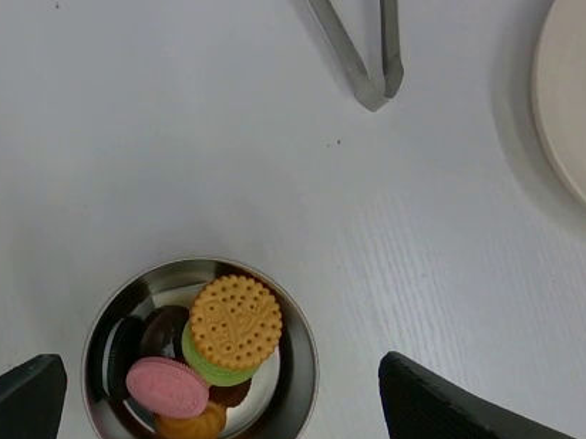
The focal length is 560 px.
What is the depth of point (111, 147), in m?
0.33
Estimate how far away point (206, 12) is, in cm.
33.4
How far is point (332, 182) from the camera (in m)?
0.34
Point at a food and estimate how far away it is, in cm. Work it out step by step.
Position in the image: (236, 316)
Opposite edges: (235, 276), (235, 370)
Size in pixels = 370 - 276 = 94 px
True size ≈ 4.6 cm
Depth = focal length × true size / size in pixels = 560 × 4.6 / 94 = 27.4 cm
